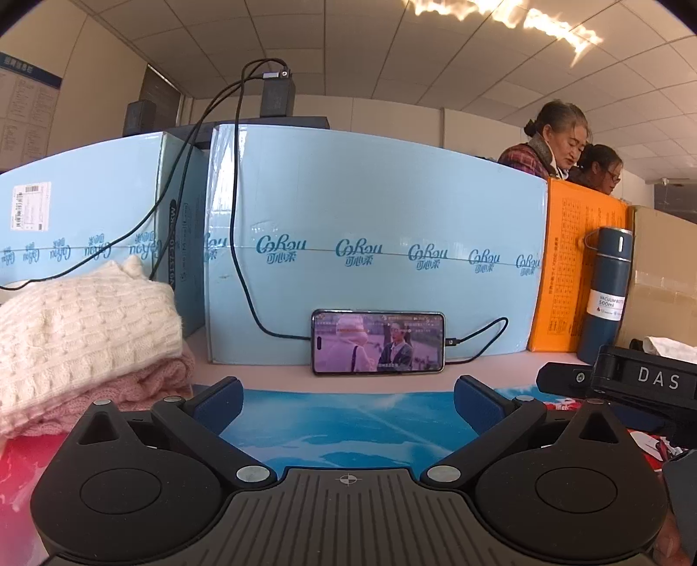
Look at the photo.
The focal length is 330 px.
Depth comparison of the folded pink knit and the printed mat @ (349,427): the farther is the printed mat.
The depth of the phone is 0.370 metres.
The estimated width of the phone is 0.073 metres.
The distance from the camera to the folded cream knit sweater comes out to 0.186 metres.
